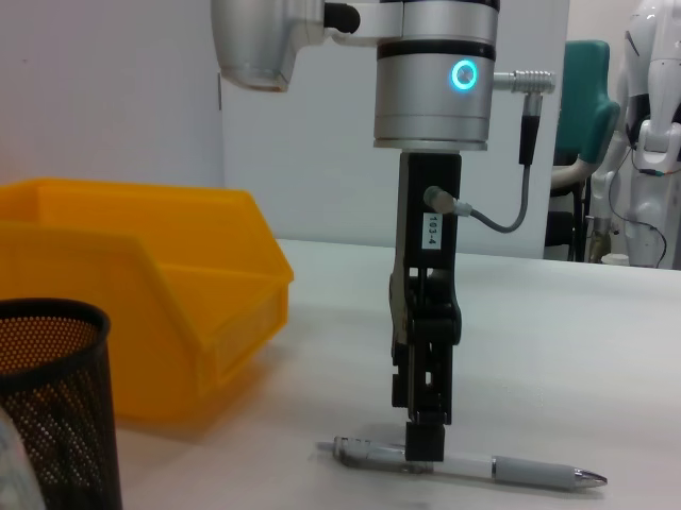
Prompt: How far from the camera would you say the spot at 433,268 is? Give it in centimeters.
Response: 28.8 cm from the camera.

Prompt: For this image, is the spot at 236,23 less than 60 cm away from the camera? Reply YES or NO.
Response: YES

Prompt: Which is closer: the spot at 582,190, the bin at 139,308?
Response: Pretty sure it's the bin at 139,308.

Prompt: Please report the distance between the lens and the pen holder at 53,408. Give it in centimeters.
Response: Its depth is about 23.7 cm.

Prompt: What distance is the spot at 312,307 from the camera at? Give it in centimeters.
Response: 58.1 cm from the camera.

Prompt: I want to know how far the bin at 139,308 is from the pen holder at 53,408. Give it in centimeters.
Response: 11.9 cm or so.

